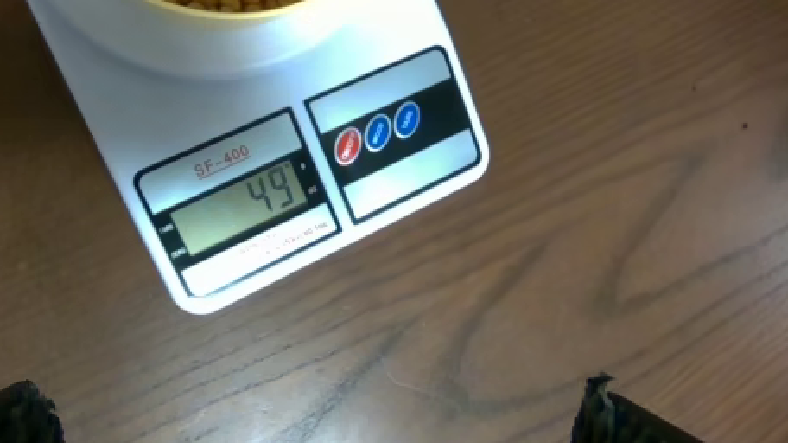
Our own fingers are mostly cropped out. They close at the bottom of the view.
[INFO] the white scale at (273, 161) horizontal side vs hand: Left.
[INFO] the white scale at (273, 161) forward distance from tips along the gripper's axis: 0.14 m.
